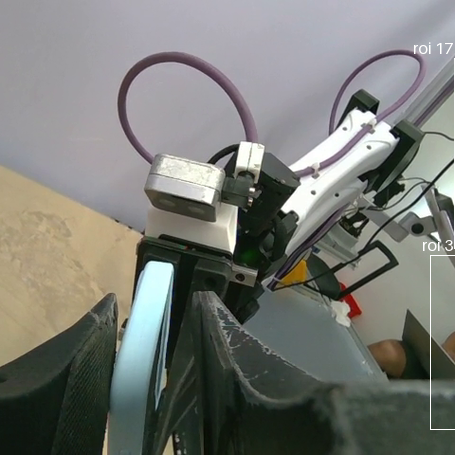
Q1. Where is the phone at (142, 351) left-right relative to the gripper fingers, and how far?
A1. Left by 0.5 cm

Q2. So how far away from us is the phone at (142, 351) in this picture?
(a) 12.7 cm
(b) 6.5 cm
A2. a

